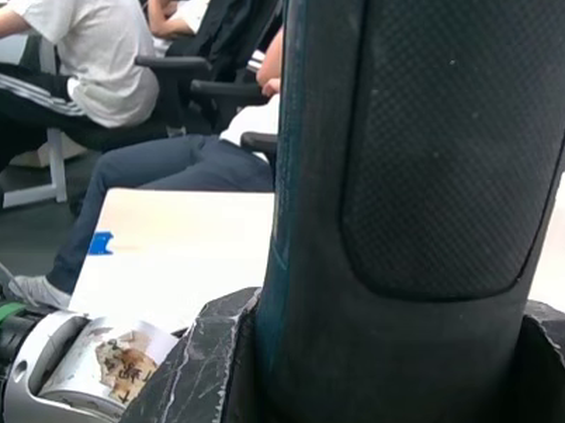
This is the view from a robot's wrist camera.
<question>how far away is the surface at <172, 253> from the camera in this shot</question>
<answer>524 mm from the camera.</answer>
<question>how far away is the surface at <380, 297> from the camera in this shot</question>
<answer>60 mm from the camera.</answer>
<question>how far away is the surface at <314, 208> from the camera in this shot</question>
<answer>61 mm from the camera.</answer>
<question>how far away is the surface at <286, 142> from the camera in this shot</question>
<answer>64 mm from the camera.</answer>
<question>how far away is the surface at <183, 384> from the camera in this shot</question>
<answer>64 mm from the camera.</answer>
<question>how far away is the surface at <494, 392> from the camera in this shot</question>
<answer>70 mm from the camera.</answer>
